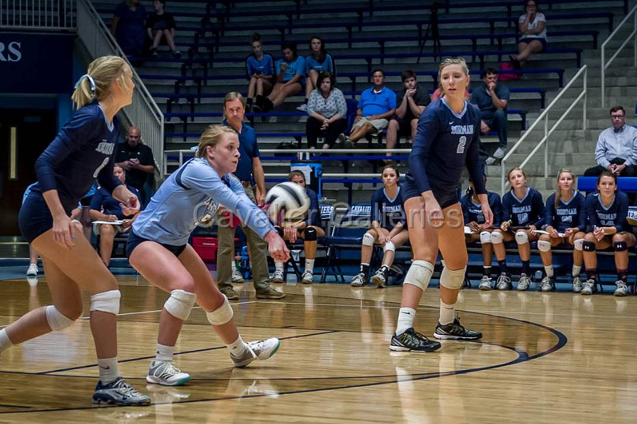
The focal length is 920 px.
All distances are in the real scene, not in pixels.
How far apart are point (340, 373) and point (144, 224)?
1.31 meters

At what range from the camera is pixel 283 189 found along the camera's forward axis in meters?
7.11

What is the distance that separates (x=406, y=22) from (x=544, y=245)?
27.5 feet

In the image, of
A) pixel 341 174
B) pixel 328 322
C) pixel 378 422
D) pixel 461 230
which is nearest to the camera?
pixel 378 422

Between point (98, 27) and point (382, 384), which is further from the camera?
point (98, 27)

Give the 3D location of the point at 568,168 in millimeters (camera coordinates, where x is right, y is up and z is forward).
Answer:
(3750, 651, 13756)

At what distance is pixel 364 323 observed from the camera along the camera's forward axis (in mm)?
7418

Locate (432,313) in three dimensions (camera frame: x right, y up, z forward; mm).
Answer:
(1031, -917, 8298)

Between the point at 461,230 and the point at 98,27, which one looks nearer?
the point at 461,230

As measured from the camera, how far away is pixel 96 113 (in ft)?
13.7

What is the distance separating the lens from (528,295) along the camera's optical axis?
34.0 ft

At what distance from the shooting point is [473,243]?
11760mm

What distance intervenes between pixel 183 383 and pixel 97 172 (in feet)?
3.64

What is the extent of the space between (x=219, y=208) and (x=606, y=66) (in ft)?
26.6

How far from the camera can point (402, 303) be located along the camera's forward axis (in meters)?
5.93

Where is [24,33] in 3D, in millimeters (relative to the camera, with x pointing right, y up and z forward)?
(-5441, 3309, 17104)

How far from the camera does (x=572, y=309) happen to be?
344 inches

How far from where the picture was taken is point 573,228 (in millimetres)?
11008

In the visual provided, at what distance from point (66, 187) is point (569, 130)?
1157 cm

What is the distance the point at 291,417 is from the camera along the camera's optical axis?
151 inches

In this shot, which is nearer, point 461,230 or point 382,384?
point 382,384

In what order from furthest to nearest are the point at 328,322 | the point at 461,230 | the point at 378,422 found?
1. the point at 328,322
2. the point at 461,230
3. the point at 378,422

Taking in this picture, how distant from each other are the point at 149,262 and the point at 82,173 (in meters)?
0.61
